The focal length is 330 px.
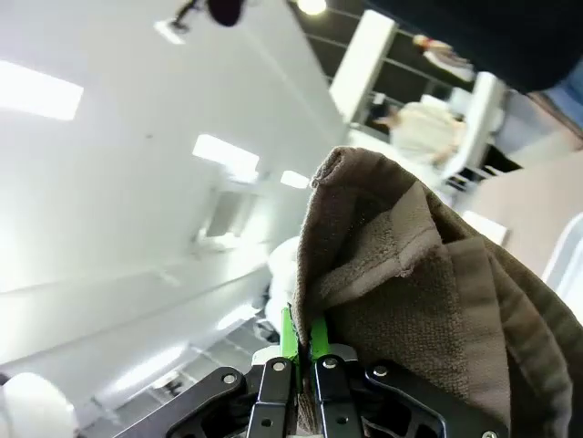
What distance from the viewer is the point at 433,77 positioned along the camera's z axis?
4848 mm

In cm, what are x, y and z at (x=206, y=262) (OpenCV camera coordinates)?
(-84.0, 37.4, 323.1)

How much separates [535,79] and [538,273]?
1.124 ft

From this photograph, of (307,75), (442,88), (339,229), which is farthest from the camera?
(442,88)

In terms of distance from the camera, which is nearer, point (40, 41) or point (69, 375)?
point (40, 41)

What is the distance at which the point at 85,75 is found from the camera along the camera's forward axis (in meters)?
1.346

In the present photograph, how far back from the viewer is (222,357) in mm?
3977

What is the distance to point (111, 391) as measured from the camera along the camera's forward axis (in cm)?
243.2

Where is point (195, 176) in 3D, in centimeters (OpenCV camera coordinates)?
(-76.0, -38.1, 256.6)

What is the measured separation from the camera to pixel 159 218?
2.360m

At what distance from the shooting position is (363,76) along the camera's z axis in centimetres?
499.3

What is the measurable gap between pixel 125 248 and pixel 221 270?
5.121 feet

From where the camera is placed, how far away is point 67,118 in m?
1.365

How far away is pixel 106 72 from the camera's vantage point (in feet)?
4.774

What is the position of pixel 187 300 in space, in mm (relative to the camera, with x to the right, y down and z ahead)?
(-1037, 759, 3175)

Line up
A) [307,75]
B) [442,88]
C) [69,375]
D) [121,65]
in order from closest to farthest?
[121,65] → [69,375] → [307,75] → [442,88]

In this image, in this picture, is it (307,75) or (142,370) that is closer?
(142,370)

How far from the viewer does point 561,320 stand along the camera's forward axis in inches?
5.01

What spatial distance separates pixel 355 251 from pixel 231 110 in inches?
107.39

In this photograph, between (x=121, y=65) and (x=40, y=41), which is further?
(x=121, y=65)

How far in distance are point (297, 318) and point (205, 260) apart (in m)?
3.219

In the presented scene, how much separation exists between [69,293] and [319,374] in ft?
7.270

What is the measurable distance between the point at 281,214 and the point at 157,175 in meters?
2.458
